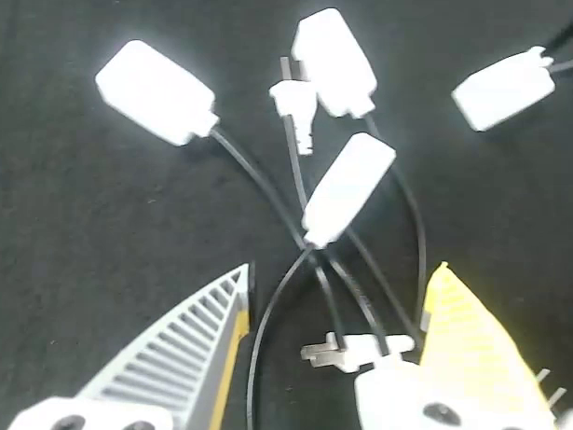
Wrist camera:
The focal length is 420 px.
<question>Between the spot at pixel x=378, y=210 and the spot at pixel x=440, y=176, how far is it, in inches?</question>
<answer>1.7</answer>
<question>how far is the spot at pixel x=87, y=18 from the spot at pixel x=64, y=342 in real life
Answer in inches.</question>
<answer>6.5</answer>
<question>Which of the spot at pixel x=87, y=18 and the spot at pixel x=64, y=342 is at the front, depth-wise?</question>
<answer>spot at pixel x=64, y=342</answer>
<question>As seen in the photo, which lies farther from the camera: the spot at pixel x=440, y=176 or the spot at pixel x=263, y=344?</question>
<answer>spot at pixel x=440, y=176</answer>
